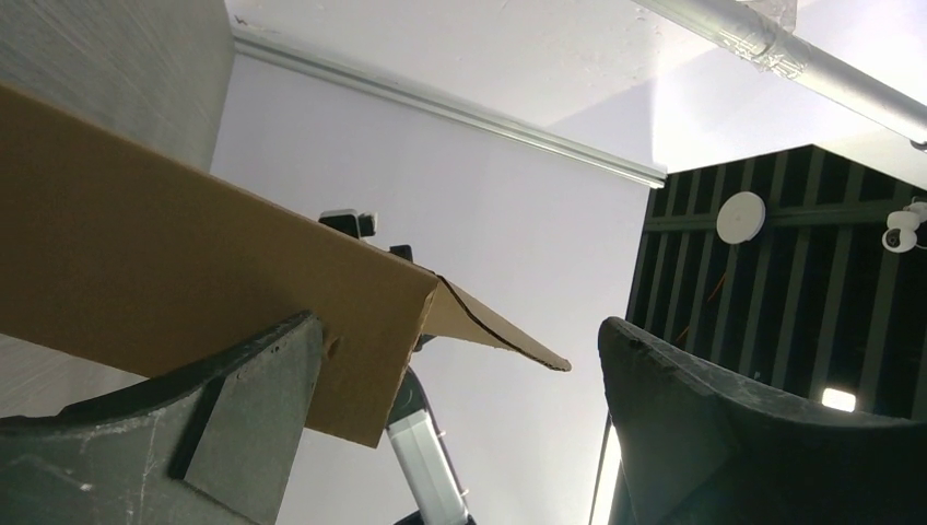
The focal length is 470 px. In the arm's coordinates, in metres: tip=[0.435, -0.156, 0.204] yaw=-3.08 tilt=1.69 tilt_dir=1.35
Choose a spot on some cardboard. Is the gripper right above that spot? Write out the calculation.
Cardboard: at (155, 263)
Going straight down, the gripper lands at: (372, 312)
Offset right in the image ≈ -0.005 m
Offset up in the image ≈ -0.009 m, after correcting for the viewing angle (in raw pixels, the point is above the landing spot)
Image right, in the arm's axes = (cos(yaw), sin(yaw)) = (cos(-3.08), sin(-3.08)) = (-0.998, -0.062)
Image up, in the arm's axes = (-sin(yaw), cos(yaw)) = (0.062, -0.998)
Move = offset right × image right + offset up × image up = -0.005 × (-0.998, -0.062) + (-0.009) × (0.062, -0.998) = (0.004, 0.009) m
Goal = tip + move = (0.435, -0.156) + (0.004, 0.009) = (0.439, -0.147) m
Distance to move = √(0.004² + 0.009²) = 0.010 m
Lined up (within 0.02 m)? 0.010 < 0.02, so yes
